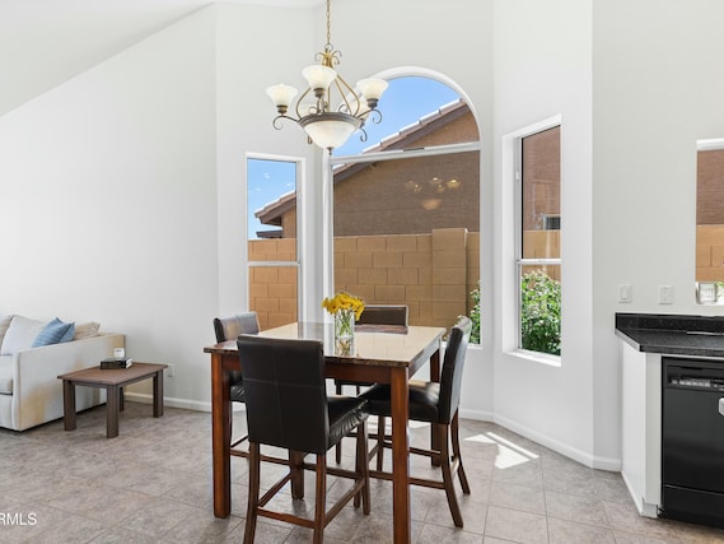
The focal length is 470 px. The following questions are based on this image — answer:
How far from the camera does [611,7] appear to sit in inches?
117

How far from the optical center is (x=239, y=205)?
14.1 feet

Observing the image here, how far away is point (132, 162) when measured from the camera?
454cm

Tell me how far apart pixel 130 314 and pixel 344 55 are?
10.5 feet

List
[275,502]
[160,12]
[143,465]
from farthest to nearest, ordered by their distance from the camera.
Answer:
[160,12], [143,465], [275,502]

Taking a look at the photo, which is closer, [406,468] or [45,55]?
[406,468]

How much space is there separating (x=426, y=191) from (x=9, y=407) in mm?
3878

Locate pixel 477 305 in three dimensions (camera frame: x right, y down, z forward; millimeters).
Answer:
(1018, 291, 4198)

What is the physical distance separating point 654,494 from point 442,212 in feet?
8.59

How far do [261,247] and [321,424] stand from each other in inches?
107

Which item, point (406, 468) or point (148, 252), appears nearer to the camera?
point (406, 468)

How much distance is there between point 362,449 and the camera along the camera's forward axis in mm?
2438

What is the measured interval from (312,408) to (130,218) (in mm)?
3433

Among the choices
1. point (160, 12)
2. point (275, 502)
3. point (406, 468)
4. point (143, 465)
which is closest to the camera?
point (406, 468)

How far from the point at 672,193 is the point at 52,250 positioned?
5578 mm

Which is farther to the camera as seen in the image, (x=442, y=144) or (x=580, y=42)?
(x=442, y=144)

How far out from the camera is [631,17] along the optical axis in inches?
116

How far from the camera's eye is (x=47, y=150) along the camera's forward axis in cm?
500

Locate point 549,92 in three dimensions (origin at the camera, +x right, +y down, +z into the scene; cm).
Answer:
(132, -127, 337)

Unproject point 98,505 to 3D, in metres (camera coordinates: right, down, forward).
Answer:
(-1.47, 1.30, 2.61)

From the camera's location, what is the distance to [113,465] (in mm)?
3127

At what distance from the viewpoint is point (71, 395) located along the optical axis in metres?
3.81

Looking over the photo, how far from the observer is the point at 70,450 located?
11.1ft
